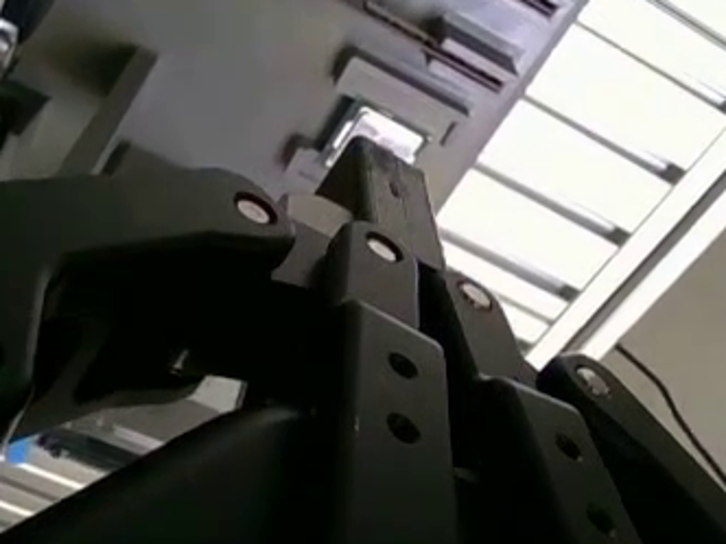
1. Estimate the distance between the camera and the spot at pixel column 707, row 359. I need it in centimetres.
154.0
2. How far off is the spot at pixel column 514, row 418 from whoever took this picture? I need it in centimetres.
9.6
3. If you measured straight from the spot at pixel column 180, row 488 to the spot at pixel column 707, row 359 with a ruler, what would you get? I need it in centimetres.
159.7
